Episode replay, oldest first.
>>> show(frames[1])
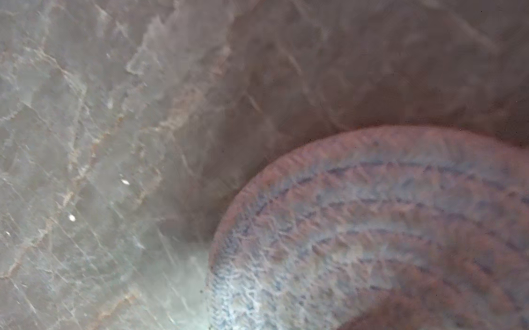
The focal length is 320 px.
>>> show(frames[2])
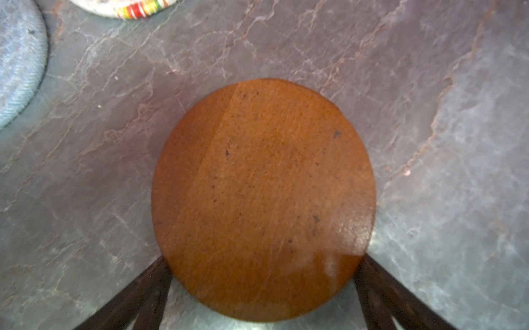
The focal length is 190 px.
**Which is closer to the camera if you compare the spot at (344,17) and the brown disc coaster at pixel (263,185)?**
I'd say the brown disc coaster at pixel (263,185).

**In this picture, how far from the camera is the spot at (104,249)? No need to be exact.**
4in from the camera.

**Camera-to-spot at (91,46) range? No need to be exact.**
It's about 4in away.

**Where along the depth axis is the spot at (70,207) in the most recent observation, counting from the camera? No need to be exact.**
Around 4in.

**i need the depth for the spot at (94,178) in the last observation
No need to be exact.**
4in from the camera.

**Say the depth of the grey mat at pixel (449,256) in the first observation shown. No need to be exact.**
The camera is 3in from the grey mat at pixel (449,256) in the first observation shown.

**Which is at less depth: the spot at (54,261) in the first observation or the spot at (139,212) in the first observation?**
The spot at (139,212) in the first observation is in front.

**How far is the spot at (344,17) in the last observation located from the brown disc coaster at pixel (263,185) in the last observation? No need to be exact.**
They're about 4in apart.

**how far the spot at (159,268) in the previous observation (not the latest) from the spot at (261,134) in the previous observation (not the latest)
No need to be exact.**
My estimate is 3in.

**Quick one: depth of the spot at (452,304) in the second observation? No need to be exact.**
Somewhere near 4in.

